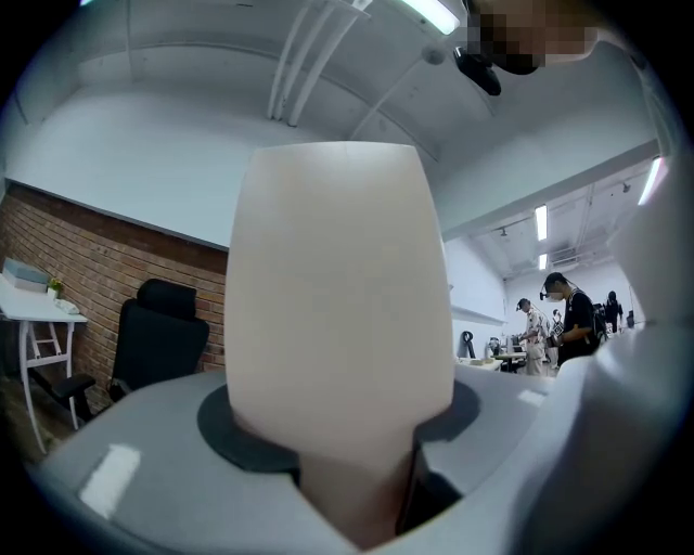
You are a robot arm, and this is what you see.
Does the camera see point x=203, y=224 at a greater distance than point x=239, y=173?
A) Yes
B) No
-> B
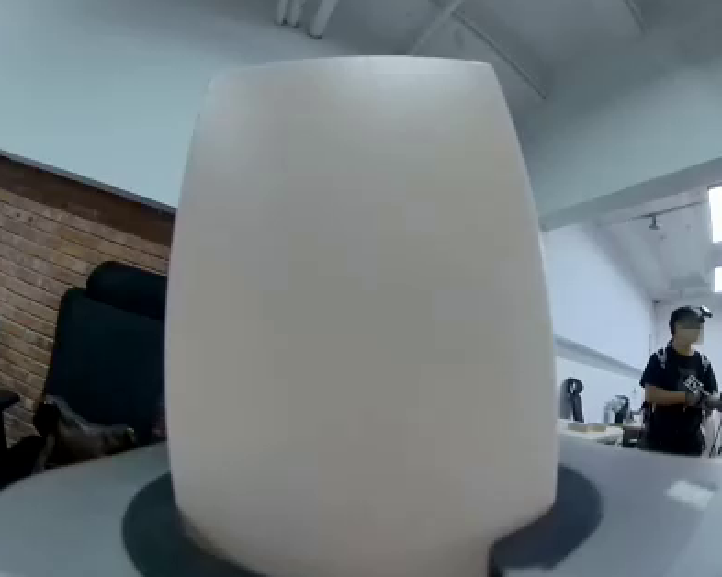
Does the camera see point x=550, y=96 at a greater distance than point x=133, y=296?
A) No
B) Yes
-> B
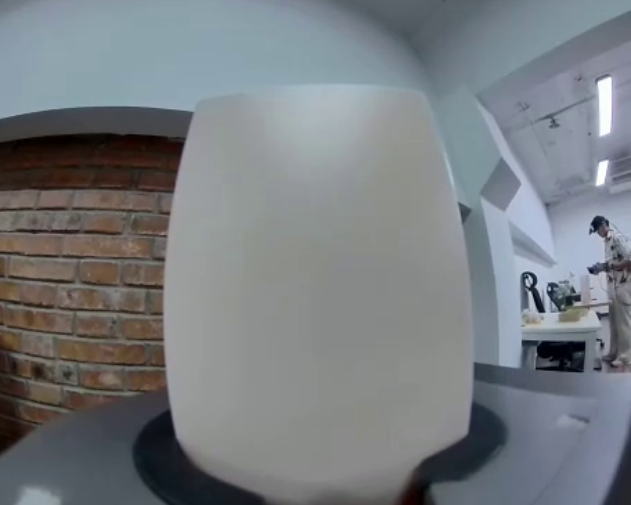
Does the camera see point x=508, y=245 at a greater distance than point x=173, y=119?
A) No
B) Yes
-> B
